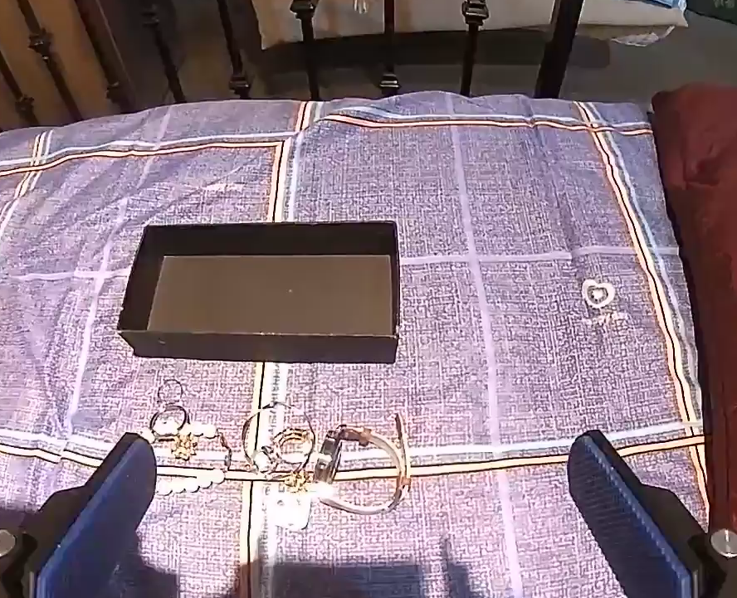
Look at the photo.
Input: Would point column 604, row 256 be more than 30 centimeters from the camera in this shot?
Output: yep
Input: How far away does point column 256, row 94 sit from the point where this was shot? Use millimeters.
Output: 1269
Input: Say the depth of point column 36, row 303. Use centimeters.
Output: 38.2
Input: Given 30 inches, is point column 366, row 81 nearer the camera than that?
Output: nope
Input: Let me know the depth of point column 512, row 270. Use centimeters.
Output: 39.7
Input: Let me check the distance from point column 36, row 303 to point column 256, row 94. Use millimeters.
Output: 1046
